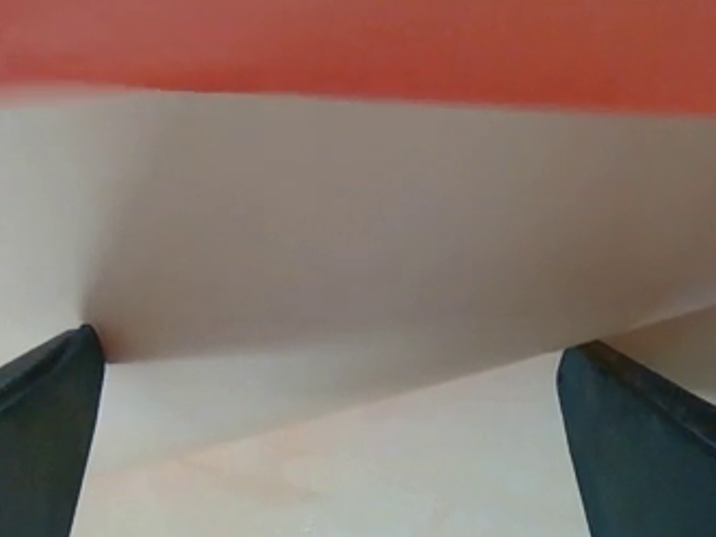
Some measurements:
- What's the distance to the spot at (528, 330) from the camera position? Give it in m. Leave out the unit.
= 0.152
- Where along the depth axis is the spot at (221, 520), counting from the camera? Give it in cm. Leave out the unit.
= 22.0
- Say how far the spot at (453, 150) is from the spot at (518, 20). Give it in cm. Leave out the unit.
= 2.3
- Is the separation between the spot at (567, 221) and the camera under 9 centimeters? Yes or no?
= no
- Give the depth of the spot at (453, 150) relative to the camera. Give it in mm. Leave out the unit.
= 141
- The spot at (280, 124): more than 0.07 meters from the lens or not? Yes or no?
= yes
